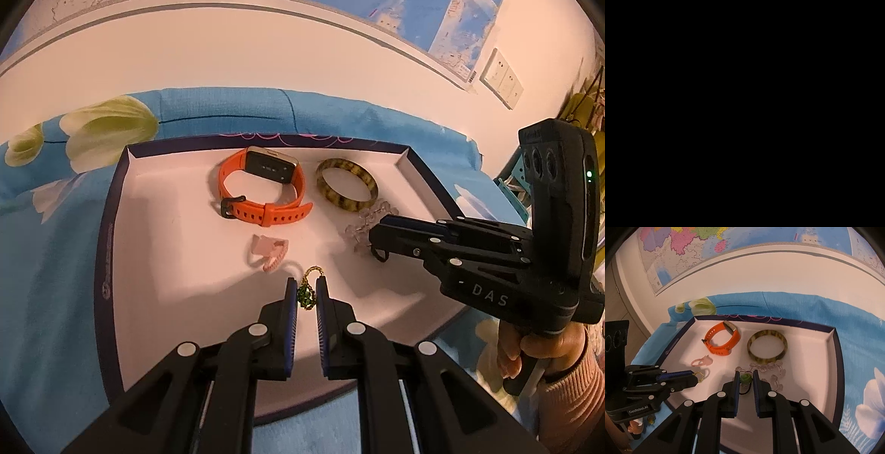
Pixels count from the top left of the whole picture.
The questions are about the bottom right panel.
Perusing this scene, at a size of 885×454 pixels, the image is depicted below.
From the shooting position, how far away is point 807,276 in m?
0.150

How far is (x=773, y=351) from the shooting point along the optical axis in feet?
0.508

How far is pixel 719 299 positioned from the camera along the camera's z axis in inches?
10.26

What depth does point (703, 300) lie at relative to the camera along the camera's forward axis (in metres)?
0.288

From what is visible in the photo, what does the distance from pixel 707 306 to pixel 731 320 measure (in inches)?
5.65

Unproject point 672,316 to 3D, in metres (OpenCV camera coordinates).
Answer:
(-0.340, -0.146, 0.403)

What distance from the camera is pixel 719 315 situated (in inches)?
8.10

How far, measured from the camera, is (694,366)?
0.565 feet

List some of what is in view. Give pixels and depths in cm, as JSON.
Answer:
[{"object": "green bead", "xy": [745, 378], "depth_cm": 12.4}]

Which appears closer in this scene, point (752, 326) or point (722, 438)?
point (722, 438)

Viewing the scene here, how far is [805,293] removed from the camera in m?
0.178

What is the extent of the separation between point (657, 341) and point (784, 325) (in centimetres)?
39.4

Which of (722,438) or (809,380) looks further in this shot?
(809,380)

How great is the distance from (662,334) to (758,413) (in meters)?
0.405

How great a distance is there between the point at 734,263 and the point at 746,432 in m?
0.300

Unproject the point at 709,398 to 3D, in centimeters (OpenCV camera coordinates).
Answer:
(-2.8, 3.9, 7.2)

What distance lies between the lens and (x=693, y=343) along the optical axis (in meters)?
0.215

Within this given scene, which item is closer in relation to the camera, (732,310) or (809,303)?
(809,303)
